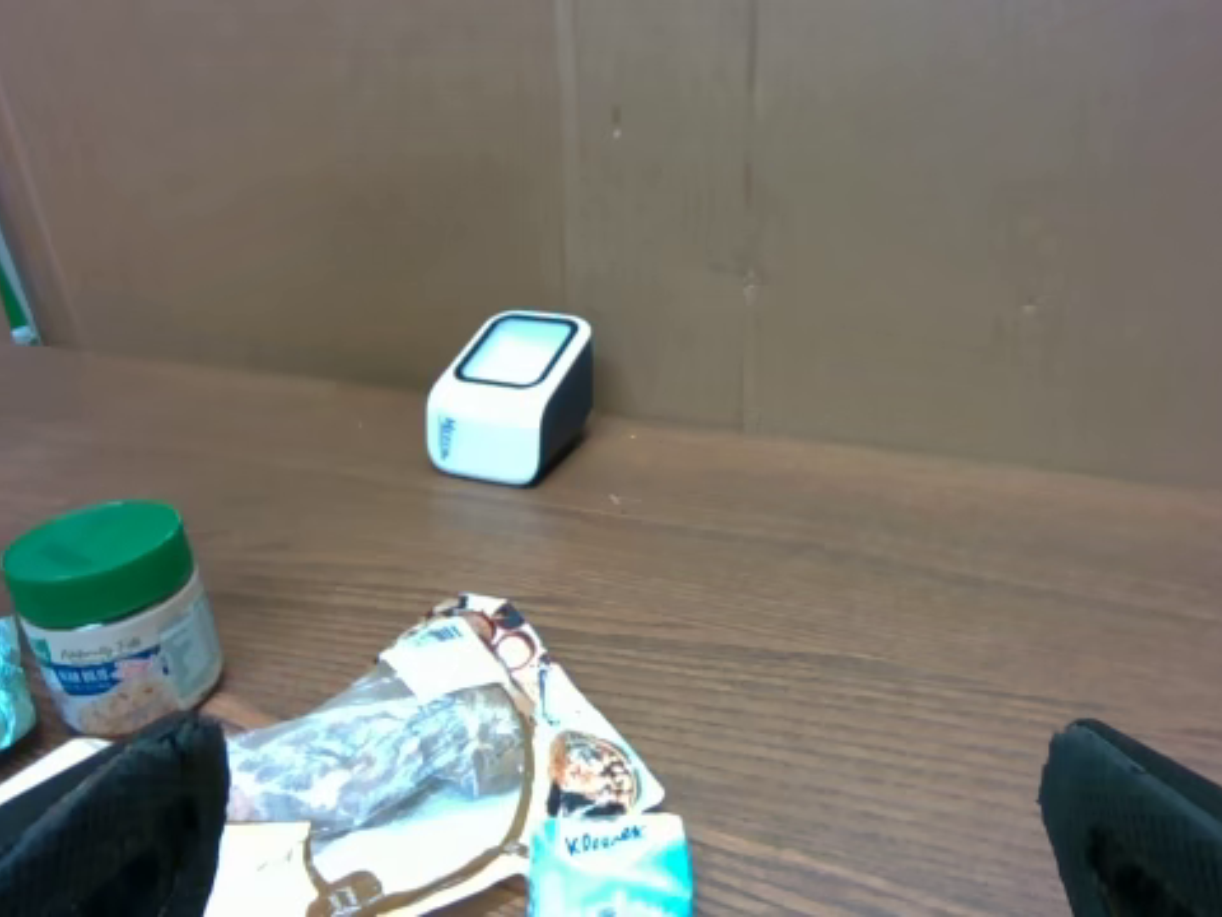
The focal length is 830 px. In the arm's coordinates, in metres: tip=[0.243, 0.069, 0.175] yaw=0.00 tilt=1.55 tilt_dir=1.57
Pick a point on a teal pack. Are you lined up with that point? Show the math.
Teal pack: at (607, 862)
Going straight down, the gripper lands: below the picture
Error right in the picture ≈ -0.018 m
Error up in the picture ≈ 0.113 m
Picture right, in the arm's axes = (cos(yaw), sin(yaw)) = (cos(0.00), sin(0.00)) = (1.000, 0.000)
Picture up, in the arm's axes = (-sin(yaw), cos(yaw)) = (0.000, 1.000)
Move = error right × picture right + error up × picture up = -0.018 × (1.000, 0.000) + 0.113 × (0.000, 1.000) = (-0.018, 0.113) m
New position = tip + move = (0.243, 0.069) + (-0.018, 0.113) = (0.225, 0.182) m
Distance to move = √((-0.018)² + 0.113²) = 0.114 m
Lined up (within 0.02 m)? 0.114 ≥ 0.02, so no
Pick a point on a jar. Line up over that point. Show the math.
Jar: at (105, 584)
Going straight down, the gripper lands: below the picture
Error right in the picture ≈ -0.222 m
Error up in the picture ≈ 0.201 m
Picture right, in the arm's axes = (cos(yaw), sin(yaw)) = (cos(0.00), sin(0.00)) = (1.000, 0.000)
Picture up, in the arm's axes = (-sin(yaw), cos(yaw)) = (0.000, 1.000)
Move = error right × picture right + error up × picture up = -0.222 × (1.000, 0.000) + 0.201 × (0.000, 1.000) = (-0.222, 0.201) m
New position = tip + move = (0.243, 0.069) + (-0.222, 0.201) = (0.021, 0.270) m
Distance to move = √((-0.222)² + 0.201²) = 0.299 m
Lined up already (within 0.02 m)? 0.299 ≥ 0.02, so no
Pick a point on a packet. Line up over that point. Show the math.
Packet: at (398, 790)
Going straight down, the gripper lands: below the picture
Error right in the picture ≈ -0.097 m
Error up in the picture ≈ 0.150 m
Picture right, in the arm's axes = (cos(yaw), sin(yaw)) = (cos(0.00), sin(0.00)) = (1.000, 0.000)
Picture up, in the arm's axes = (-sin(yaw), cos(yaw)) = (0.000, 1.000)
Move = error right × picture right + error up × picture up = -0.097 × (1.000, 0.000) + 0.150 × (0.000, 1.000) = (-0.097, 0.150) m
New position = tip + move = (0.243, 0.069) + (-0.097, 0.150) = (0.146, 0.219) m
Distance to move = √((-0.097)² + 0.150²) = 0.179 m
Lined up already (within 0.02 m)? 0.179 ≥ 0.02, so no
